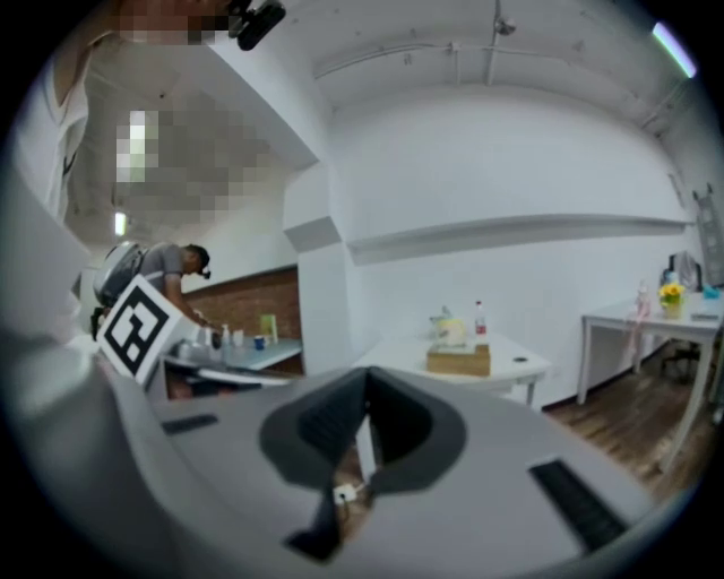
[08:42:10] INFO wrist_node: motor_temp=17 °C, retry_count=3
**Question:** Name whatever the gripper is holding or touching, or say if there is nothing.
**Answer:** nothing

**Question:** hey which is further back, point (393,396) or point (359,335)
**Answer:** Probably point (359,335).

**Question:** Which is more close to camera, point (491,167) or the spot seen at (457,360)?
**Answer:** The spot seen at (457,360) sits closer.

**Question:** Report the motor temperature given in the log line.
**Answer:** 17 °C

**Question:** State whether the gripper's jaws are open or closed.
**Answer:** slightly open

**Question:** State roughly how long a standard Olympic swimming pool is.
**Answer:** A standard Olympic swimming pool is 50 metres long.

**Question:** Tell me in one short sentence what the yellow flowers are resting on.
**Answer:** The yellow flowers are on the white table at the right.

